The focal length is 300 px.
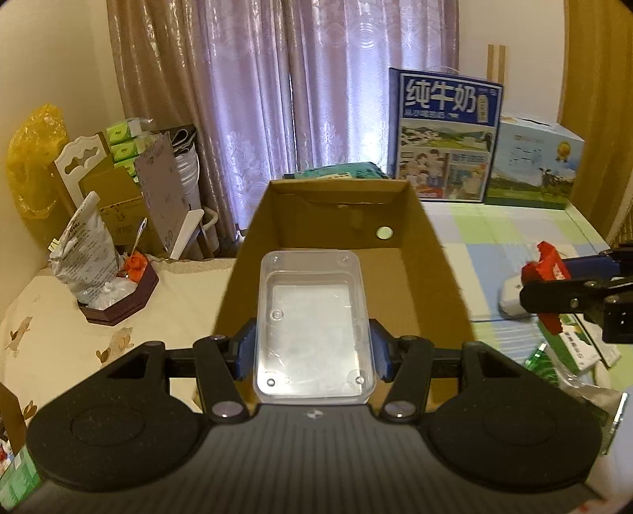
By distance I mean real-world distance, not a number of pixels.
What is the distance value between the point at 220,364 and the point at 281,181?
0.376 m

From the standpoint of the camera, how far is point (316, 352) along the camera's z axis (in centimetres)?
11.7

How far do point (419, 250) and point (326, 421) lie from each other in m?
0.340

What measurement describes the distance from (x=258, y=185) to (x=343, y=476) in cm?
170.8

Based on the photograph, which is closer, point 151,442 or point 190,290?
point 151,442

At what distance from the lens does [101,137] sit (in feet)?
3.310

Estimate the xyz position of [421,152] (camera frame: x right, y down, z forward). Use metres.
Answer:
(0.211, -0.203, 0.541)

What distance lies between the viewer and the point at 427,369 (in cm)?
7.8

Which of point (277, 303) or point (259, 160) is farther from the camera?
point (259, 160)

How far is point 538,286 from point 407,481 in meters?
0.149

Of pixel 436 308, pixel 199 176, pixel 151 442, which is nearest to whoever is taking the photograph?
pixel 151 442

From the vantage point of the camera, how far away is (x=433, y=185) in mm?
587

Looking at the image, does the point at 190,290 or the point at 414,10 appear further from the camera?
the point at 414,10

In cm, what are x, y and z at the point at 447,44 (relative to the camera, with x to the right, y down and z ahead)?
(64.4, -103.0, 107.0)

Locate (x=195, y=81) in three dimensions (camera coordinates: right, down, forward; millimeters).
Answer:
(-600, -863, 1204)

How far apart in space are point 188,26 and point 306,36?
59.4 centimetres

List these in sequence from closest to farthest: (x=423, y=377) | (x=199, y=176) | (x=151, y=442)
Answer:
(x=151, y=442) → (x=423, y=377) → (x=199, y=176)

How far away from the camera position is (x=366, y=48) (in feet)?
3.812

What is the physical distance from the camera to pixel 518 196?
0.573 meters

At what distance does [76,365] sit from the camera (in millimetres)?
598

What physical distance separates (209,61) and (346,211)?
128.6cm

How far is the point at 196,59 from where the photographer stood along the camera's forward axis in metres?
1.139

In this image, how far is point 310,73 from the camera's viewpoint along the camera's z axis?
49.00 inches
